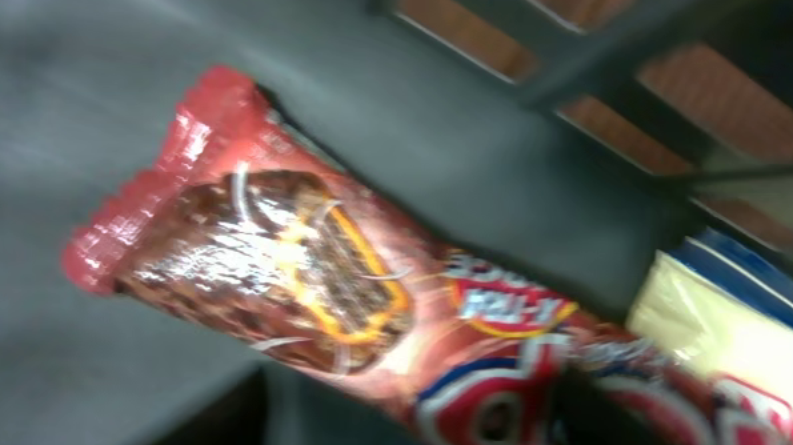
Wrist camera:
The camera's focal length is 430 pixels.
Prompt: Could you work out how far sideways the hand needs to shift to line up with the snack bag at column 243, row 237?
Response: left: 1.2 inches

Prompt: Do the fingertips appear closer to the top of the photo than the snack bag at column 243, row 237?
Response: no

